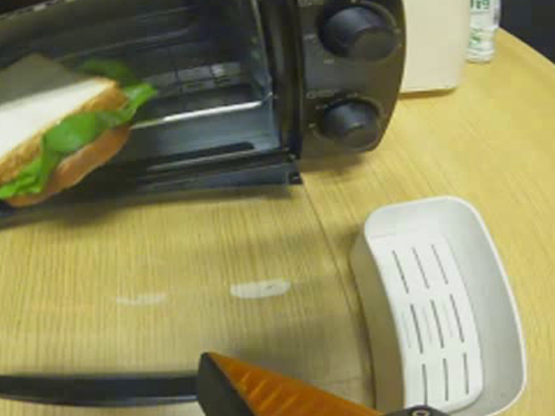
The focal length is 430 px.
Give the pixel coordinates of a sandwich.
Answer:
(29,131)

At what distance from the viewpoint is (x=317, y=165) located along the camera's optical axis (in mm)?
282

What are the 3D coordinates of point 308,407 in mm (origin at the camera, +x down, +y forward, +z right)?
(63, 111, 15)

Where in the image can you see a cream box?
[432,24]

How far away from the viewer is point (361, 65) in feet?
0.660

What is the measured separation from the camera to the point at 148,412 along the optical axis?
191 mm

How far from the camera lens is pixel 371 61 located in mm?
191

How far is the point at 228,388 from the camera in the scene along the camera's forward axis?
0.396 feet

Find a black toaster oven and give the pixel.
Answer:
[152,60]

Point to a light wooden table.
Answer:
[542, 164]

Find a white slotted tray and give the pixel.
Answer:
(438, 307)

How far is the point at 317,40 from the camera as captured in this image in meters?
0.184

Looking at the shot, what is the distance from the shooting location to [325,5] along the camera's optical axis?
0.167 meters

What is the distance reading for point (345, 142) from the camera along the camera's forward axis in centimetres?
23.4
